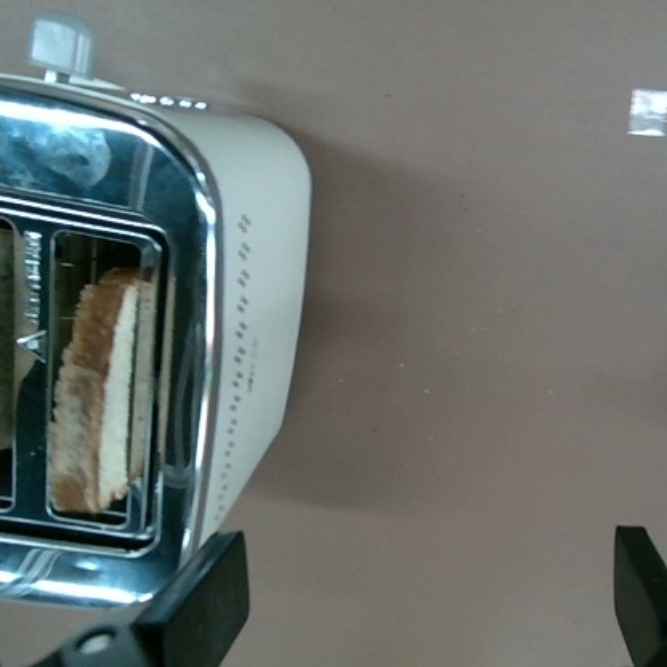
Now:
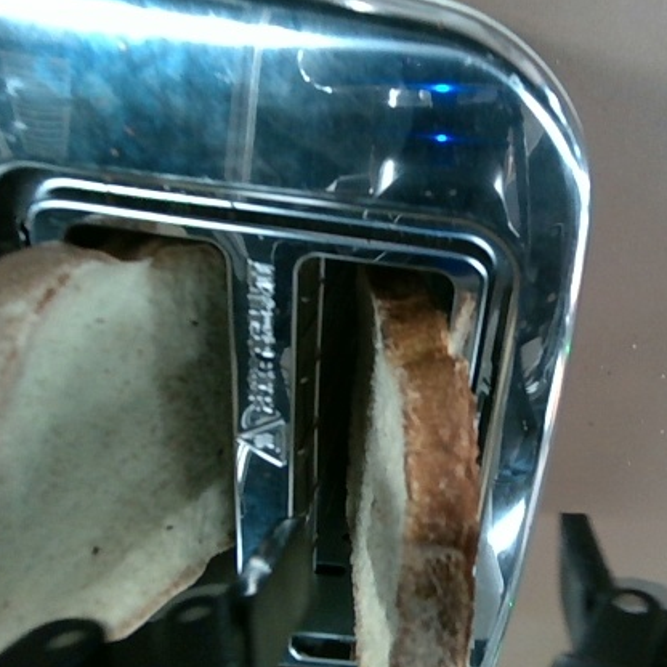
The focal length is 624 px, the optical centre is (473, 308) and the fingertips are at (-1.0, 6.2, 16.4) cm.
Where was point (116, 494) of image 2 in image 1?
out of view
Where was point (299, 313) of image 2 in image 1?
[59, 267]
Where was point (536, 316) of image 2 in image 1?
[186, 270]
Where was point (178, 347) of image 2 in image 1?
out of view
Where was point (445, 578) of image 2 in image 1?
[86, 385]
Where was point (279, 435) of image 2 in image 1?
[42, 342]
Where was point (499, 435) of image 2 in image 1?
[171, 341]
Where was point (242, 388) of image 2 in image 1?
[21, 310]
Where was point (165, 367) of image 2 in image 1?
out of view
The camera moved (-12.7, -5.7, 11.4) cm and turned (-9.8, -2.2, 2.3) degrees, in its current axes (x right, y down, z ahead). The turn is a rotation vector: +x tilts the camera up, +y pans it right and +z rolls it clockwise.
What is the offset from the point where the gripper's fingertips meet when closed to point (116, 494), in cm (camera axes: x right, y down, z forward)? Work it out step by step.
In image 1: out of view, so can't triangulate
Estimated depth ≈ 14.5 cm
Right of the camera = (x - centre x) * depth / focal length = (116 - 473) * 14.5 / 624 = -8.3 cm
Down from the camera = (y - centre y) * depth / focal length = (494 - 308) * 14.5 / 624 = 4.3 cm
Offset = (right, down, depth) - fingertips = (-8.3, 4.3, 14.5) - (-1.0, 6.2, 16.4) = (-7.3, -1.9, -1.9) cm
Between the fingers? no
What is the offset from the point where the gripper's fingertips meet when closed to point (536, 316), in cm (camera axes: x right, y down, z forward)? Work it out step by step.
In image 1: (186, 270)
Lens distortion: small
With the camera's turn undone = (186, 270) rotated by (9.8, 2.2, -2.3) degrees = (205, 174)
Parallax in x = 205 - 536 = -331 px
Pixels from centre = 205 - 473 = -268 px
Depth = (focal length * move right - pixels from centre * move ahead) / parallax = (624 * (-12.7) - (-268) * 11.4) / (-331) = (-7924.8 - (-3055.2)) / (-331) = -4869.6 / (-331) = 14.7 cm
Right of the camera = (x - centre x) * depth / focal length = (536 - 473) * 14.7 / 624 = 1.5 cm
Down from the camera = (y - centre y) * depth / focal length = (316 - 308) * 14.7 / 624 = 0.2 cm
Offset = (right, down, depth) - fingertips = (1.5, 0.2, 14.7) - (-1.0, 6.2, 16.4) = (2.5, -6.0, -1.7) cm
Between the fingers? no
